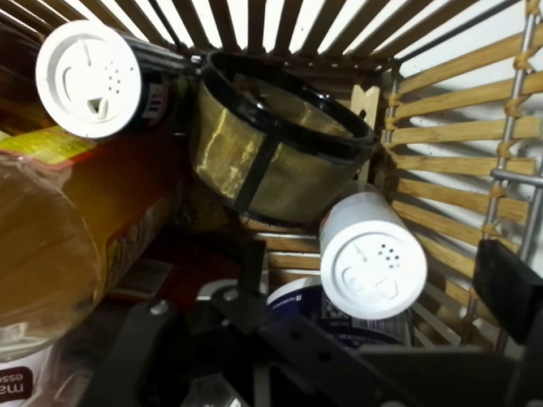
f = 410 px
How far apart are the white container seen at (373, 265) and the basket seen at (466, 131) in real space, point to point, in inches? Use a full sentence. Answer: The distance separating the white container seen at (373, 265) and the basket seen at (466, 131) is roughly 3.1 in.
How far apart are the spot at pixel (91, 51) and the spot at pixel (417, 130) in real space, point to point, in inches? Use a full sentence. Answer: The distance separating the spot at pixel (91, 51) and the spot at pixel (417, 130) is roughly 6.1 in.
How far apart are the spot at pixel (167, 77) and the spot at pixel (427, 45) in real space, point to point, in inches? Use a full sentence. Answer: The distance separating the spot at pixel (167, 77) and the spot at pixel (427, 45) is roughly 4.9 in.
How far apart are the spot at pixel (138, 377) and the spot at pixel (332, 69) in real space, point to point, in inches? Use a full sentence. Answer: The distance separating the spot at pixel (138, 377) and the spot at pixel (332, 69) is roughly 7.6 in.
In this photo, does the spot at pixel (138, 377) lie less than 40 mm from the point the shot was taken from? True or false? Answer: False
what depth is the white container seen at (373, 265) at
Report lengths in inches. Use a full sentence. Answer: The white container seen at (373, 265) lies at roughly 6.4 in from the camera.
